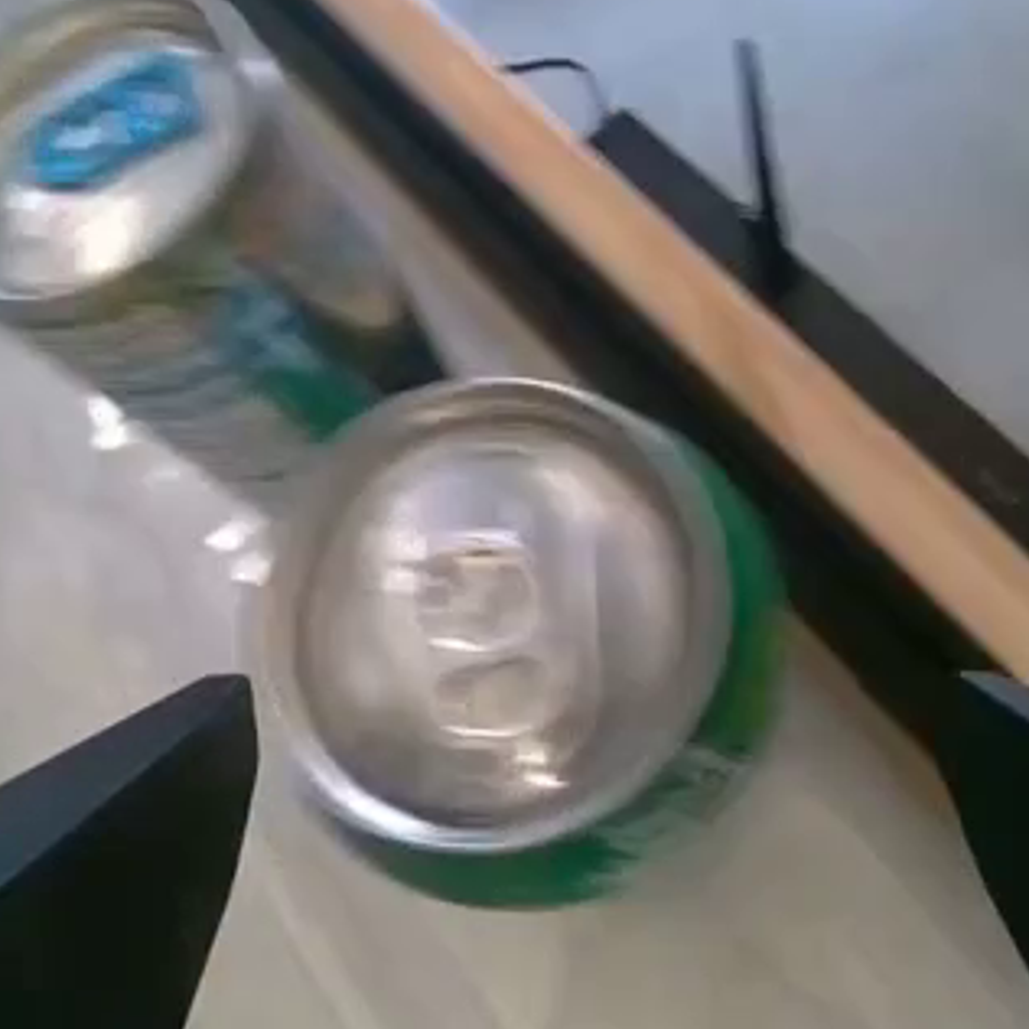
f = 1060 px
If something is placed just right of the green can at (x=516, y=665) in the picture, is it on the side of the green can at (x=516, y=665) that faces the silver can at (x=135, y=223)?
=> no
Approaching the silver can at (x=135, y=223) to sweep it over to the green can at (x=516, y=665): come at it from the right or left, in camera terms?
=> left
